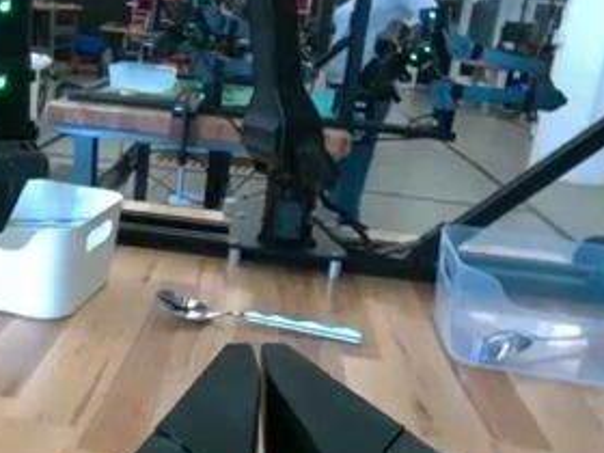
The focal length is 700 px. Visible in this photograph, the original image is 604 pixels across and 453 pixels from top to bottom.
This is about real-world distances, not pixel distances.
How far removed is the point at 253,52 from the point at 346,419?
63.7 cm

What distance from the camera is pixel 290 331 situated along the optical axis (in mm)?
596

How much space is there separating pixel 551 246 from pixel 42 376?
1.609 feet

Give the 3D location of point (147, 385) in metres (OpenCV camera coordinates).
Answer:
(-0.108, 0.111, 0.474)

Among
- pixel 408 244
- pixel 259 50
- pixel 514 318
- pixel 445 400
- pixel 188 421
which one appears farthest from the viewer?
pixel 408 244

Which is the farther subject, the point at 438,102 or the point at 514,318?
the point at 438,102

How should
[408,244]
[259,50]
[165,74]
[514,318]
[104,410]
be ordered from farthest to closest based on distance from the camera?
[165,74]
[408,244]
[259,50]
[514,318]
[104,410]

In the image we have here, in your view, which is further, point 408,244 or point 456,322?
point 408,244

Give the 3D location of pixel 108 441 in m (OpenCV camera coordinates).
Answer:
(-0.116, 0.129, 0.402)

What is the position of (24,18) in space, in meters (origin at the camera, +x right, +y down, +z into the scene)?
(-0.216, -0.163, 0.527)

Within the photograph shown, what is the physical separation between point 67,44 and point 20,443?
449.5 cm

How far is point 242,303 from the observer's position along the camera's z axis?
0.638m

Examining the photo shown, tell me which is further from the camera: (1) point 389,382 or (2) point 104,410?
(1) point 389,382

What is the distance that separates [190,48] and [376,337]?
1.501 metres

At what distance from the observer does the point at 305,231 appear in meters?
0.772

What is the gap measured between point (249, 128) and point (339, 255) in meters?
0.163

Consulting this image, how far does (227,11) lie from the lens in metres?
1.911

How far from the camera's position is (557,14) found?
15.426 feet

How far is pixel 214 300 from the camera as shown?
0.633 metres

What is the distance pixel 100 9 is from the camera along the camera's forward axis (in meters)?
4.436

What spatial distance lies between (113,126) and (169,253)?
1.140 meters

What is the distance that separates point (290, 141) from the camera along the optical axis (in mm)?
705

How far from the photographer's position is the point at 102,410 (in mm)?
432
